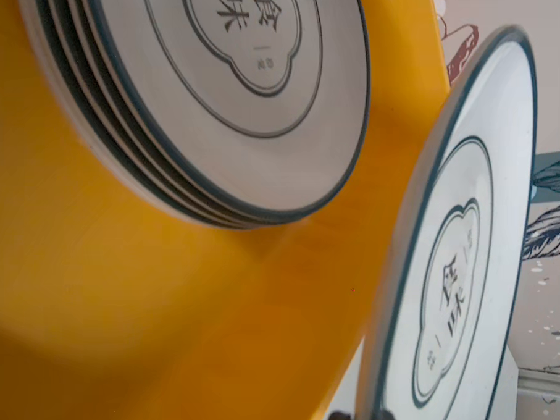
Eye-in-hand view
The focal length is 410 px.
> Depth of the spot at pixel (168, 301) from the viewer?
20.8 cm
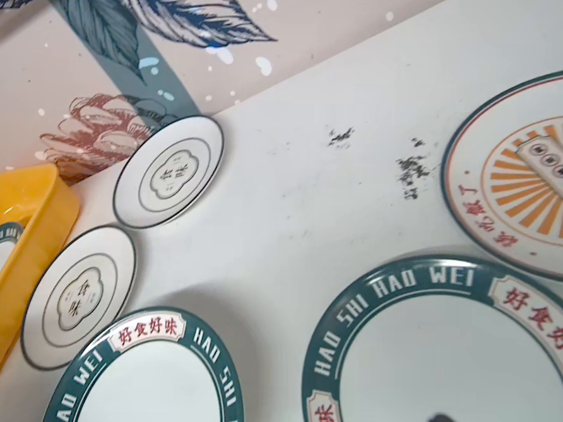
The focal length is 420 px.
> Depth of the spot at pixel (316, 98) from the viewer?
52.8 cm
